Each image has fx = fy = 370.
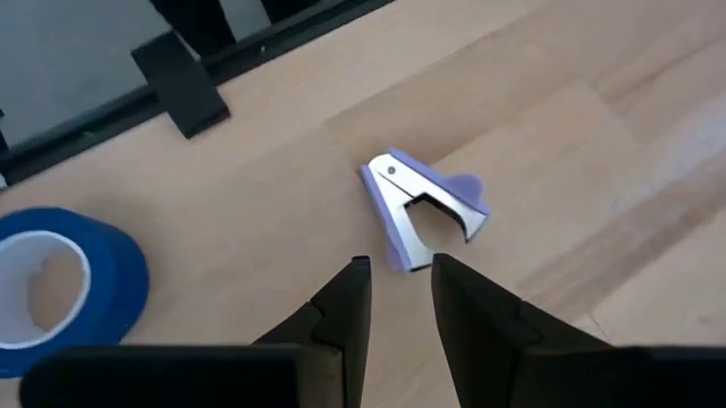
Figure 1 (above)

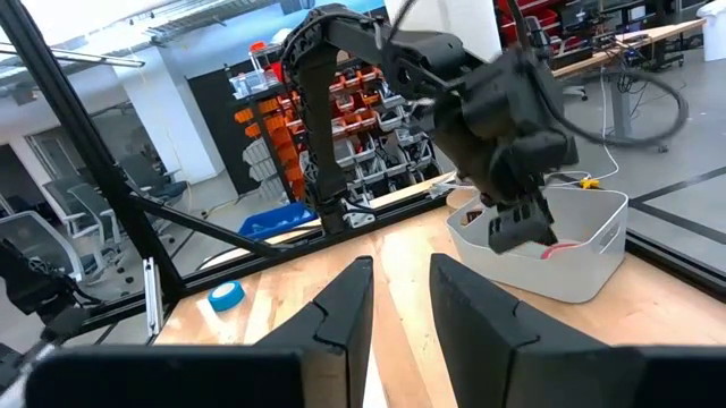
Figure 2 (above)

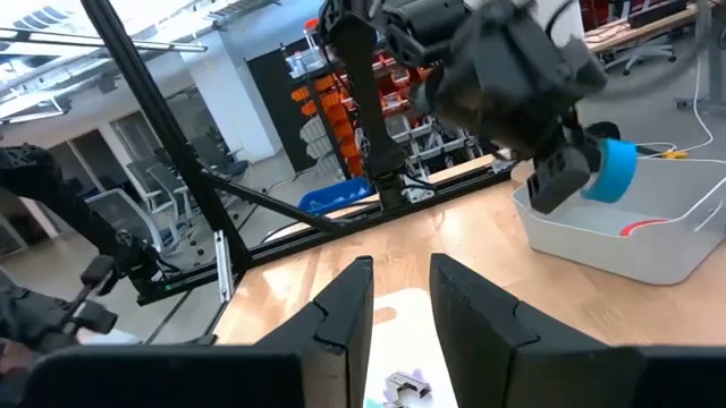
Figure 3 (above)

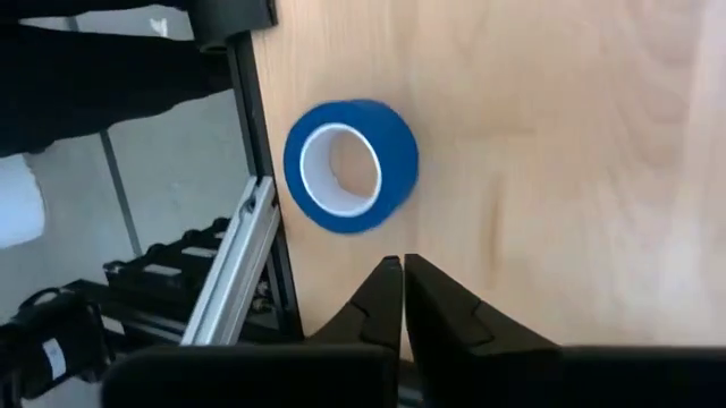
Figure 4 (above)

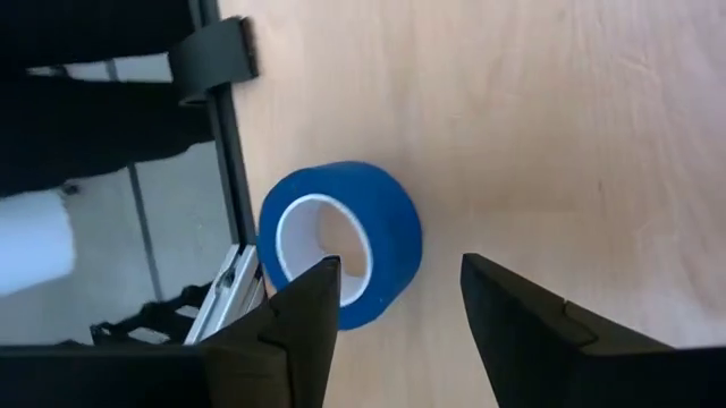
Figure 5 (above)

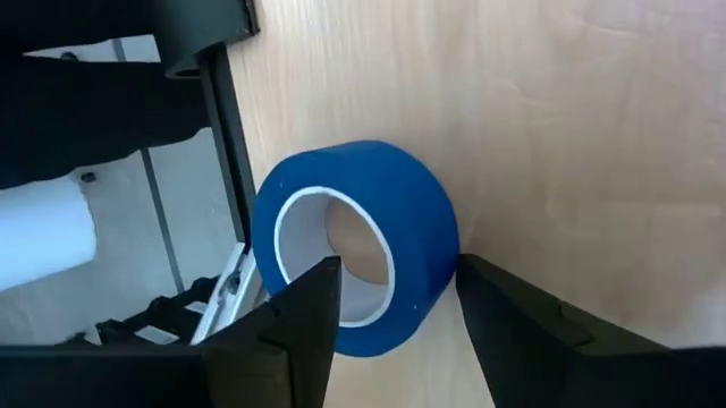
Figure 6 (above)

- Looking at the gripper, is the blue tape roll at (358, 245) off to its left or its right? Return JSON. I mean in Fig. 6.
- {"estimate": "left"}
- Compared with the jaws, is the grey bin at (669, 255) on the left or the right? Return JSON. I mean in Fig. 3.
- {"estimate": "right"}
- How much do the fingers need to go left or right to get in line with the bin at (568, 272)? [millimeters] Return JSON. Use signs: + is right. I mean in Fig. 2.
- {"right_mm": 213}
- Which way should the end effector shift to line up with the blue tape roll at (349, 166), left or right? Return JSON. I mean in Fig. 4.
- {"estimate": "left"}
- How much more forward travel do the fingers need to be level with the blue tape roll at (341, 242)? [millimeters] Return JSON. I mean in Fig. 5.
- {"estimate_mm": 48}
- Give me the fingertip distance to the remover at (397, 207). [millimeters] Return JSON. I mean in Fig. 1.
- {"estimate_mm": 47}
